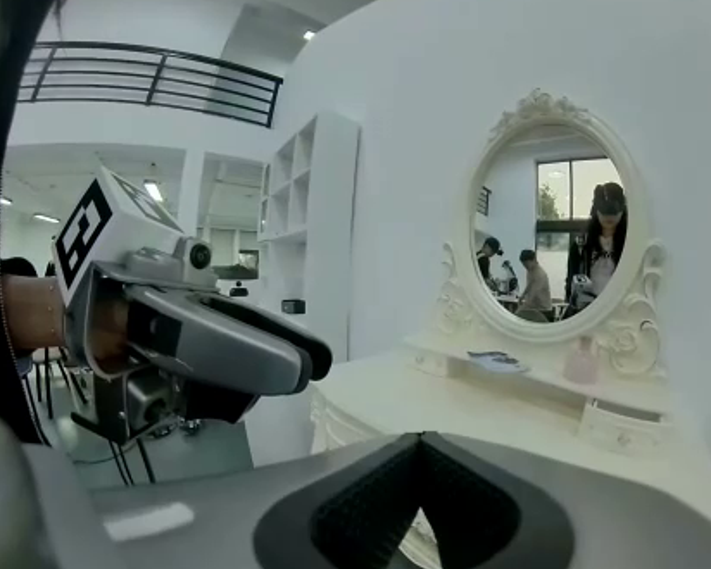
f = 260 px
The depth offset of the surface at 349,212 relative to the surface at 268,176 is -55.8 centimeters.
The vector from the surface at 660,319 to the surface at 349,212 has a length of 136.6 centimeters.
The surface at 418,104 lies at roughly 100.0 centimeters from the camera.
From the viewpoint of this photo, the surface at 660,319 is 31.7 centimeters away.
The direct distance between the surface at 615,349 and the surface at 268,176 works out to 223.3 centimeters.
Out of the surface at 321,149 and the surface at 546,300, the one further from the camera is the surface at 321,149.
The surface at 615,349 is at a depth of 38.6 centimeters.
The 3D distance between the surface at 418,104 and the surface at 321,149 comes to 53.0 centimeters.
